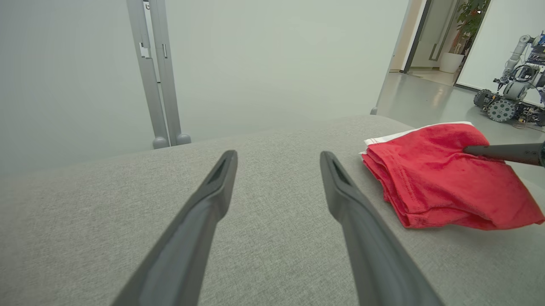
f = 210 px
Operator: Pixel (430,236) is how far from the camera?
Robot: Pixel (430,236) appears at a camera distance of 23 centimetres.
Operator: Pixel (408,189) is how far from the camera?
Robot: Pixel (408,189) appears at a camera distance of 25 centimetres.
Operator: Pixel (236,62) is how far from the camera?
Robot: Pixel (236,62) appears at a camera distance of 64 centimetres.
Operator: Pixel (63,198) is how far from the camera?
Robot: Pixel (63,198) appears at a camera distance of 23 centimetres.
